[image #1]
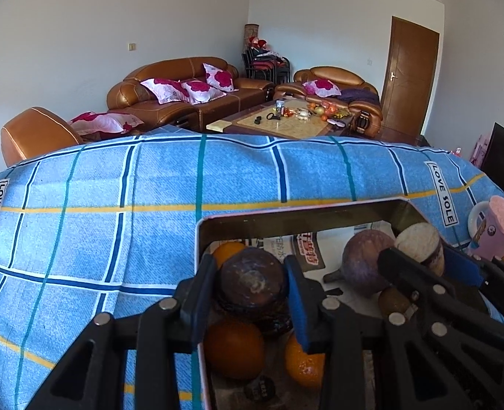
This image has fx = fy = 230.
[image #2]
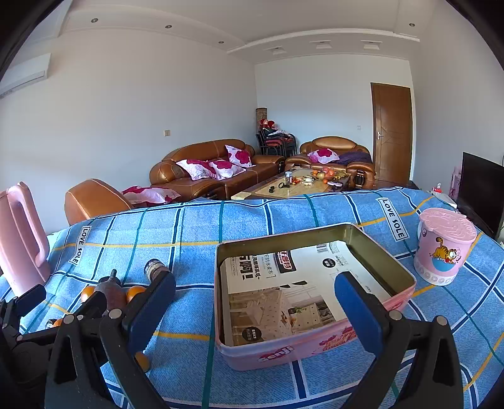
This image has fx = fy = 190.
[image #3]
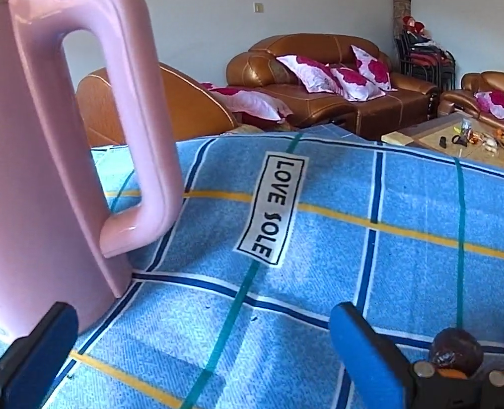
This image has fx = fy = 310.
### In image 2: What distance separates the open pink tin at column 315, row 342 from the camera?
12.6 cm.

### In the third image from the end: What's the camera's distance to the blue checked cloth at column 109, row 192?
19.4 cm.

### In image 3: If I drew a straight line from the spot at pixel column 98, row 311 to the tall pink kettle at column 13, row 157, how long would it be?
11.8 cm.

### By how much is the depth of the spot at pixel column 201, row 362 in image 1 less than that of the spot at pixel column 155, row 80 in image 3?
4.6 cm.

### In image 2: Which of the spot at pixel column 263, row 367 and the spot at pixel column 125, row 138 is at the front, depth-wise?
The spot at pixel column 263, row 367.

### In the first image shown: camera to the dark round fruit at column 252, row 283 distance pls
10.0 cm.

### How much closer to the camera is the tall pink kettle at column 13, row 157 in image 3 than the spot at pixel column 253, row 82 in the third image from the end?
279.4 cm.

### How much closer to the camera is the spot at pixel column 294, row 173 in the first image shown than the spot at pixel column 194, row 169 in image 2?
190.2 cm.

